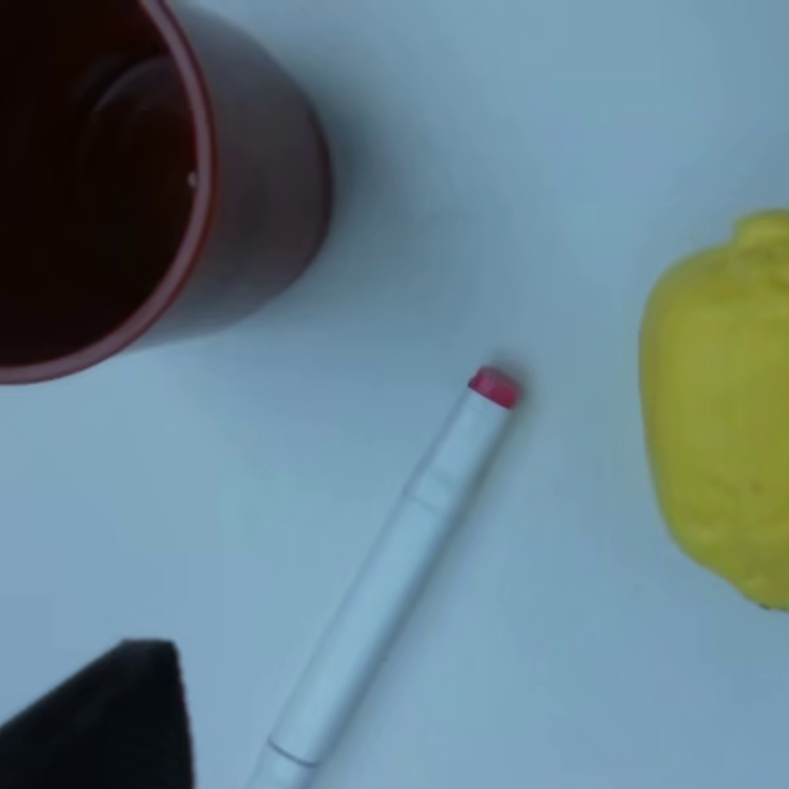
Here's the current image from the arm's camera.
| the marker side relative to gripper (left/right) | left |
| measured depth of the marker | 28.4 centimeters |
